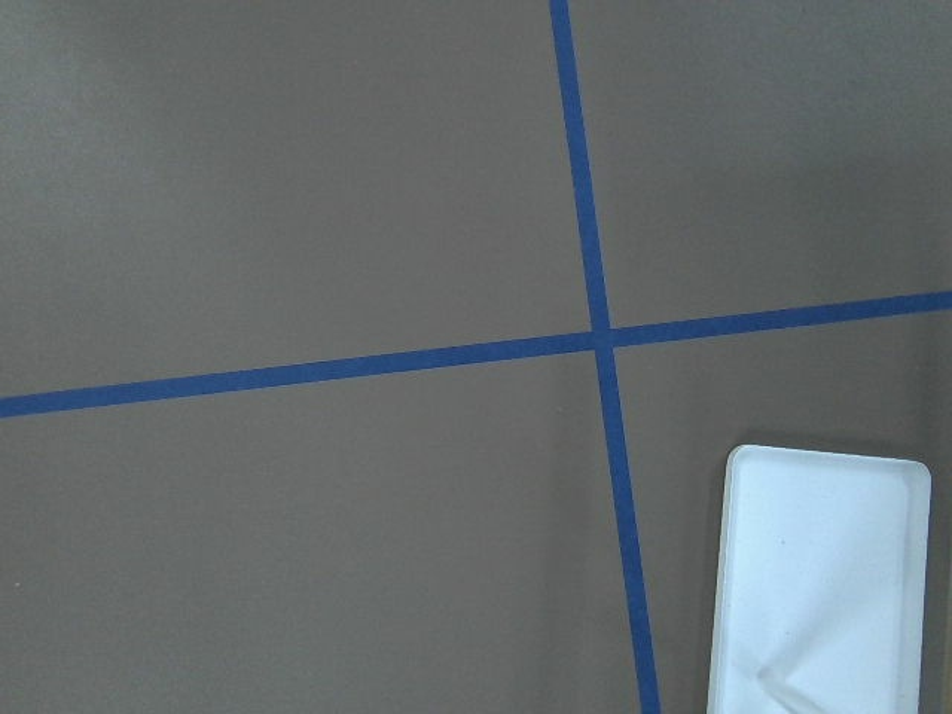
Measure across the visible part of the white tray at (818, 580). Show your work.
Real size ≈ 11.3 cm
Opposite edges: (717, 578), (926, 592)
Apparent size = √((926 - 717)² + (592 - 578)²) = 209 px
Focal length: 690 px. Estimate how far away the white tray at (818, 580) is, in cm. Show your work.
Distance from the camera = focal length × real size / apparent size = 690 × 11.3 / 209 = 37.3 cm
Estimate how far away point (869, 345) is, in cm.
37.3
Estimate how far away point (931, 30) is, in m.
0.39
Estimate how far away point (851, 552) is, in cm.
36.2
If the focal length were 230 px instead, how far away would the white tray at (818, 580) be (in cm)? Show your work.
Distance from the camera = focal length × real size / apparent size = 230 × 11.3 / 209 = 12.4 cm
